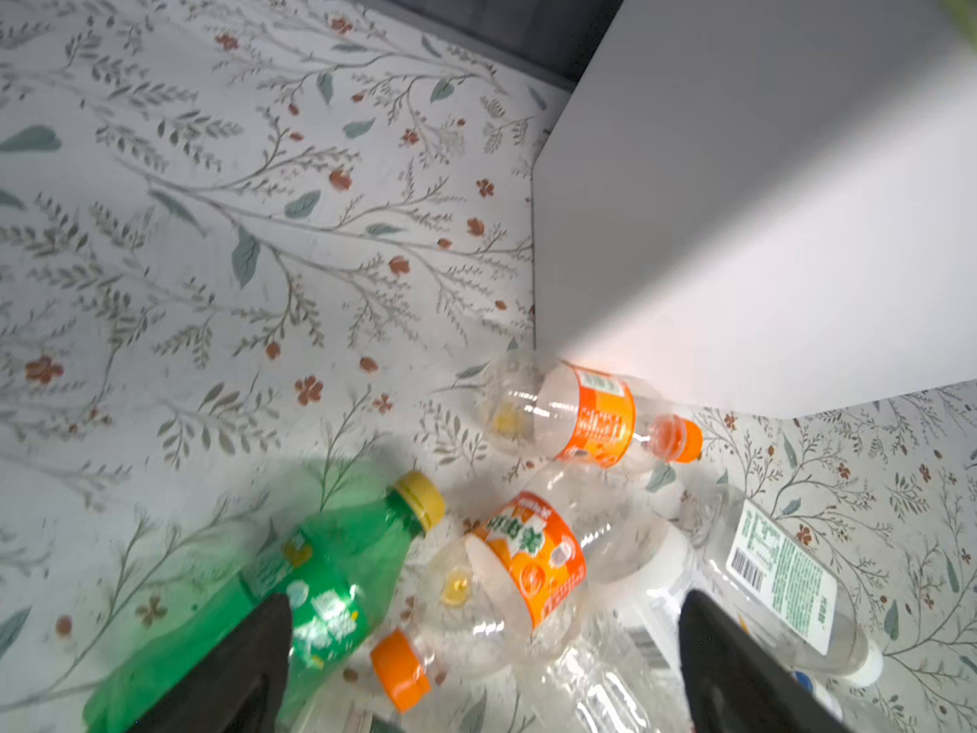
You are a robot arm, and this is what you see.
Q: If you trim the photo inward from its right edge, which gets cut off first, the green bottle at column 335, row 566 or the orange-label bottle at column 529, row 536?
A: the orange-label bottle
Q: Which way should the wrist shift in the image, left or right, to go from hovering above the orange-label bottle at column 529, row 536 to hovering above the green bottle at column 335, row 566?
A: left
